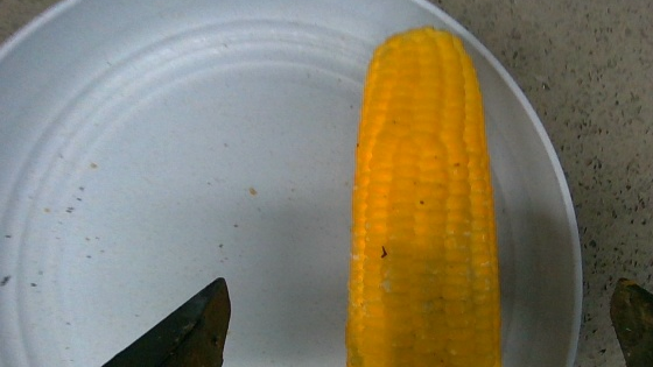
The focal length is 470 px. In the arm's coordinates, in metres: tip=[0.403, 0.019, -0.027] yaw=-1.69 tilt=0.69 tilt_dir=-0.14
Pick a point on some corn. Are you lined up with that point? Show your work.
Corn: pixel (423, 305)
Where the gripper would land, going straight down: (399, 284)
Gap right in the image ~ 0.007 m
Gap up in the image ~ -0.006 m
Image right, in the arm's axes = (cos(yaw), sin(yaw)) = (cos(-1.69), sin(-1.69)) = (-0.119, -0.993)
Image up, in the arm's axes = (-sin(yaw), cos(yaw)) = (0.993, -0.119)
Move = gap right * image right + gap up * image up = 0.007 * (-0.119, -0.993) + (-0.006) * (0.993, -0.119) = (-0.007, -0.006) m
New position = tip + move = (0.403, 0.019) + (-0.007, -0.006) = (0.396, 0.013) m
Length of the move = sqrt((-0.007)**2 + (-0.006)**2) = 0.009 m
Lined up (within 0.02 m)? 0.009 < 0.02, so yes
